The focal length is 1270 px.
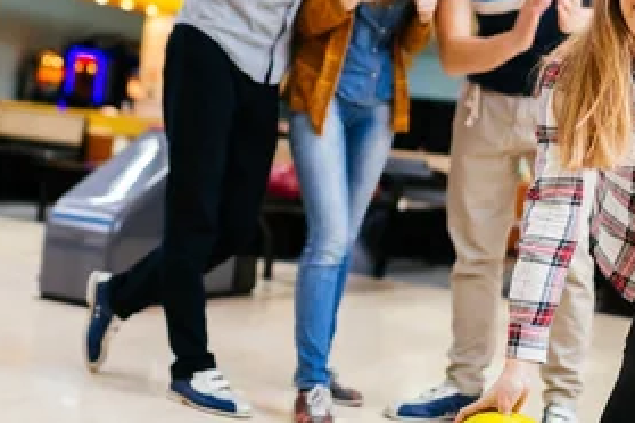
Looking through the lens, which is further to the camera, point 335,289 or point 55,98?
point 55,98

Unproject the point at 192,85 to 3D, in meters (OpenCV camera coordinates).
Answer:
(-0.28, -0.28, 2.78)

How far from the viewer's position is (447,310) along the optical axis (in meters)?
5.58

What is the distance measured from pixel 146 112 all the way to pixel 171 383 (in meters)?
11.9

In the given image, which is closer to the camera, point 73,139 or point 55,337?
point 55,337

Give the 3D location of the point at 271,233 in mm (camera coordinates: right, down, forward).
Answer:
(-225, 107, 6279)

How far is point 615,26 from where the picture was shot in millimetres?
1975

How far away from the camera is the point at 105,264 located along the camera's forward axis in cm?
444

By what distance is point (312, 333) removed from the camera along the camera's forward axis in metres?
2.89

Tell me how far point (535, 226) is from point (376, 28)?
1.03 meters

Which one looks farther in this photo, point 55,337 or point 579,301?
point 55,337

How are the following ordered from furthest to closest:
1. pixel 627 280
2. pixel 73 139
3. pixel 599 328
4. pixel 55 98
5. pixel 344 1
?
pixel 55 98
pixel 73 139
pixel 599 328
pixel 344 1
pixel 627 280

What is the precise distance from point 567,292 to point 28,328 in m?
1.77

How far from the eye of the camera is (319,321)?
114 inches

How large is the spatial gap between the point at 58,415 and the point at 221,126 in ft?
2.37

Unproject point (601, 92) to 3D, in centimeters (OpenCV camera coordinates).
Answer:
(43, -18, 191)

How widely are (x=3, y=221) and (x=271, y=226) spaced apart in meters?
1.89

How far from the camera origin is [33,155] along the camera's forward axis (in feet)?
30.6

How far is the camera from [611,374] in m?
4.19

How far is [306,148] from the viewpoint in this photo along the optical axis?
285 cm

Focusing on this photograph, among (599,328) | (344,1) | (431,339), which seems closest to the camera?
(344,1)

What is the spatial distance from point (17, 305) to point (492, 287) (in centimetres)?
194

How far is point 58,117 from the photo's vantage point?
11.9 meters
